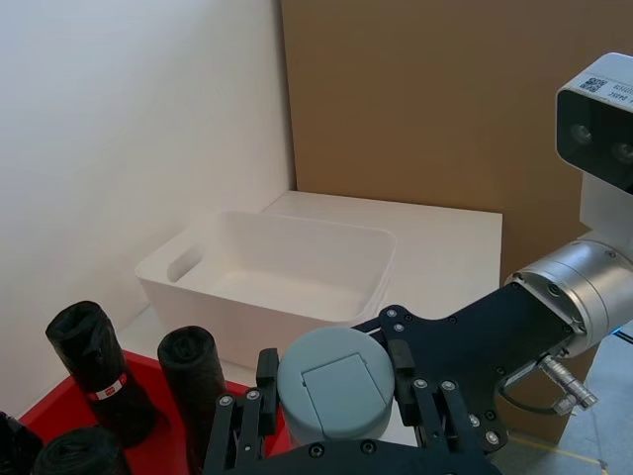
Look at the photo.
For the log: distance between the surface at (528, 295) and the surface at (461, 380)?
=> 7.3cm
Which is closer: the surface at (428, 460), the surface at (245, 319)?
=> The surface at (428, 460)
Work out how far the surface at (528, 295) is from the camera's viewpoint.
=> 22.7cm
